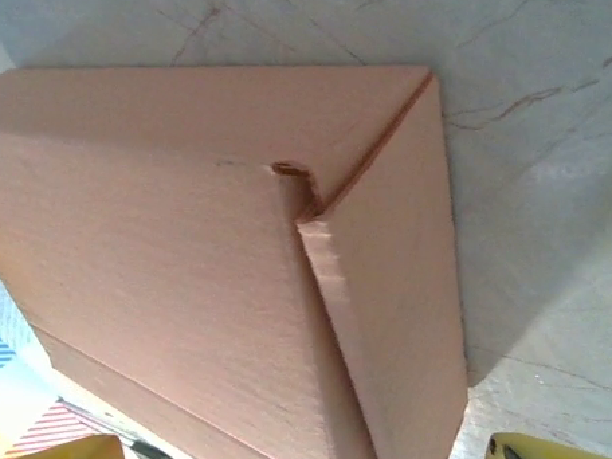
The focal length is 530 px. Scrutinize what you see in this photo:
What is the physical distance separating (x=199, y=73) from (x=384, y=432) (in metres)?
0.088

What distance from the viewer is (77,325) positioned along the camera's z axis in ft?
0.514

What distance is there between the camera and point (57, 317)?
164 millimetres

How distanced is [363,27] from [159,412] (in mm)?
125

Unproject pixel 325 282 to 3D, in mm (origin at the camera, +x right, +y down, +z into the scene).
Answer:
(3, 8, 80)

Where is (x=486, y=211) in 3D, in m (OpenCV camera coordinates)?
(0.037, -0.004, 0.109)

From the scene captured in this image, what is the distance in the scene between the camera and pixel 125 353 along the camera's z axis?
145 mm

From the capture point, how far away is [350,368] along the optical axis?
92 mm

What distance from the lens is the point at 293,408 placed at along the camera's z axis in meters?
0.103

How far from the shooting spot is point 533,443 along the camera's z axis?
0.270 ft

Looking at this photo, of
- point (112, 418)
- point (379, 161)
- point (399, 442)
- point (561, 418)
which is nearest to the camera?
point (379, 161)

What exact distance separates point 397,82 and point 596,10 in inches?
1.17

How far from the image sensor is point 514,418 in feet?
0.485

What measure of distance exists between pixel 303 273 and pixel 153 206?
31 mm

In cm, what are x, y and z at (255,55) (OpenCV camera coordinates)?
(-1.1, -3.8, 11.7)

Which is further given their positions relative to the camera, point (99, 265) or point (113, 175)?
point (99, 265)

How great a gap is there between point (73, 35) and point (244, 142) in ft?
0.320

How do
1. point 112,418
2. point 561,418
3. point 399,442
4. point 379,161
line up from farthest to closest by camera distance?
point 112,418
point 561,418
point 399,442
point 379,161

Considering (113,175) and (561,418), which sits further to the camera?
(561,418)

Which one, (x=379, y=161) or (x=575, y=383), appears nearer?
(x=379, y=161)

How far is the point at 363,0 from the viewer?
0.311 feet

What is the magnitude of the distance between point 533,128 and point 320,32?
0.043 meters

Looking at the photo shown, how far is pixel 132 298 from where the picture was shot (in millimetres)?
120
